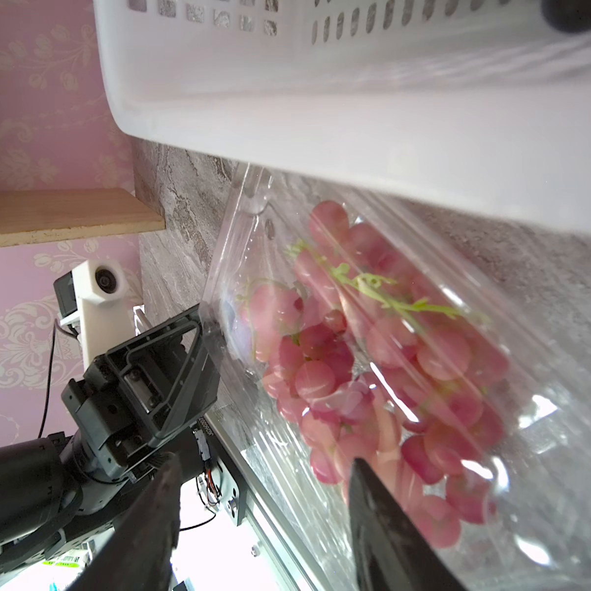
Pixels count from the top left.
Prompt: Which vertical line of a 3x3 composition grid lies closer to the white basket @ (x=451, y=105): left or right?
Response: right

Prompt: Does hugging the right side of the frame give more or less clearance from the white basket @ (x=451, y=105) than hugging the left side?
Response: less

